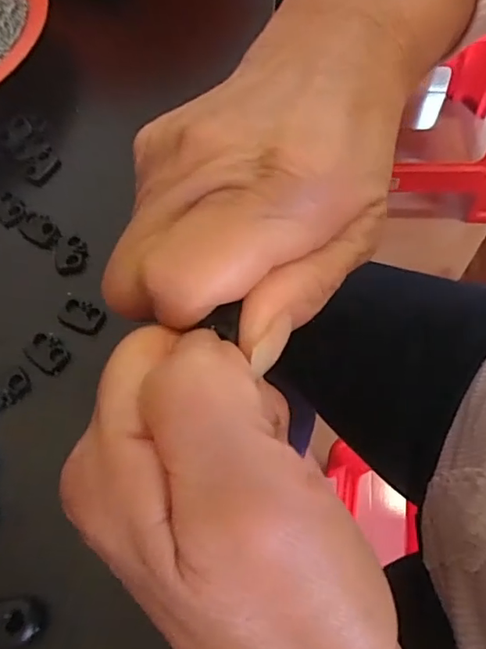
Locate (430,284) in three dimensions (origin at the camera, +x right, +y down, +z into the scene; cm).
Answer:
(17.0, -3.6, 45.6)

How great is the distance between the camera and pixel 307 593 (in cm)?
9.3

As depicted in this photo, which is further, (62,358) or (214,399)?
(62,358)

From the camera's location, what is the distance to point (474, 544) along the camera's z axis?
249mm

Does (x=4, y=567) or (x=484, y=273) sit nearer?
(x=4, y=567)

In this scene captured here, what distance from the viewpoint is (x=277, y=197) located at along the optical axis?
0.12 meters

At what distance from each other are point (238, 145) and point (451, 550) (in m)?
0.24

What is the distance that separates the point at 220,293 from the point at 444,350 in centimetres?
36.1

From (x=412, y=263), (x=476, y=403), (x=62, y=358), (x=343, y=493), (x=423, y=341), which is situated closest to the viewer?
(x=62, y=358)

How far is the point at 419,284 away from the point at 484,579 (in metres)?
0.27

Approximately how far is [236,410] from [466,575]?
22.4cm

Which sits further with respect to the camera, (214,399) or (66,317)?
(66,317)

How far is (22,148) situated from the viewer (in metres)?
0.25

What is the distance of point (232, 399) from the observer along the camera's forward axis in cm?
10.0

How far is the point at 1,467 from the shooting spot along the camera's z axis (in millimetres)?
184

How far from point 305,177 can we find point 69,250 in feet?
0.45

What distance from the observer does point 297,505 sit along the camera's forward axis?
0.307ft

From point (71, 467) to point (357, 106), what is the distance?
124 millimetres

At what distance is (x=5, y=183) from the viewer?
0.804 ft

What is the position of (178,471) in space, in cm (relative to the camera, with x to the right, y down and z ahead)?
(-1.2, 2.8, 9.5)

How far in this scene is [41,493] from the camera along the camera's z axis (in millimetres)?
186

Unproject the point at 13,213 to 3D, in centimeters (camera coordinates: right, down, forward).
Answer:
(-10.6, -5.1, 23.4)

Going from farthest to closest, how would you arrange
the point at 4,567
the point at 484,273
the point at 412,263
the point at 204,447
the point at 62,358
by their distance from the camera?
1. the point at 412,263
2. the point at 484,273
3. the point at 62,358
4. the point at 4,567
5. the point at 204,447
